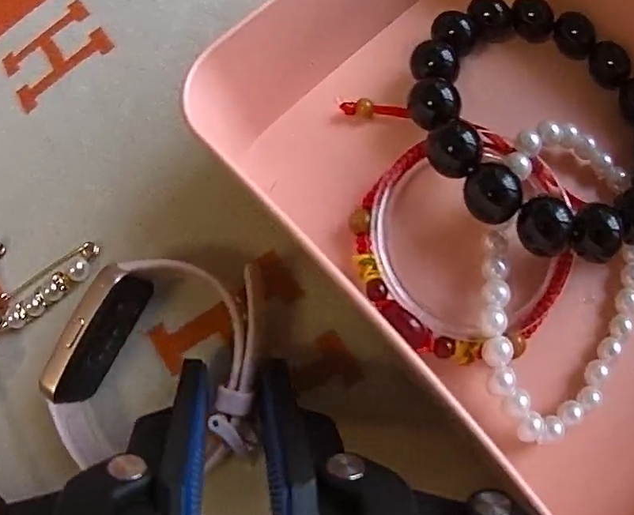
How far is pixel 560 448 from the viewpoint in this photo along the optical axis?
114 millimetres

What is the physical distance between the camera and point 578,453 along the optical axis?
11.3cm

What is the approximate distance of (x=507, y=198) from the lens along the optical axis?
11.1 cm

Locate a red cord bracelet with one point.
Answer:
(404, 256)

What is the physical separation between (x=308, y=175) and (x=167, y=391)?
2.96 inches

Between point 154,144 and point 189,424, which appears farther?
point 154,144

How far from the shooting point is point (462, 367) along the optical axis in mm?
122

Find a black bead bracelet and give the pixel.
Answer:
[547, 129]

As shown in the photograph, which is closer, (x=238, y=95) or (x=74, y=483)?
(x=74, y=483)

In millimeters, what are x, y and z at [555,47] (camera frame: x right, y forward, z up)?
(84, 139, 69)

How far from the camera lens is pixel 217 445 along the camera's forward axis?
12.4 centimetres

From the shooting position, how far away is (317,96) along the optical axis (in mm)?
144

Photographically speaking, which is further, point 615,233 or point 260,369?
point 260,369

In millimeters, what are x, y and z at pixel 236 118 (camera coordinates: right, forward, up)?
(-21, 127, 38)

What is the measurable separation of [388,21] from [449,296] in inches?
3.51

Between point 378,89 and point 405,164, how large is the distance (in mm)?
29

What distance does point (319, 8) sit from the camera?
4.56 inches

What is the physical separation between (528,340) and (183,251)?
0.103 m

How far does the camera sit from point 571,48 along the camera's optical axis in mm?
132

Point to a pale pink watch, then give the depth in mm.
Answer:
(104, 335), 124 mm
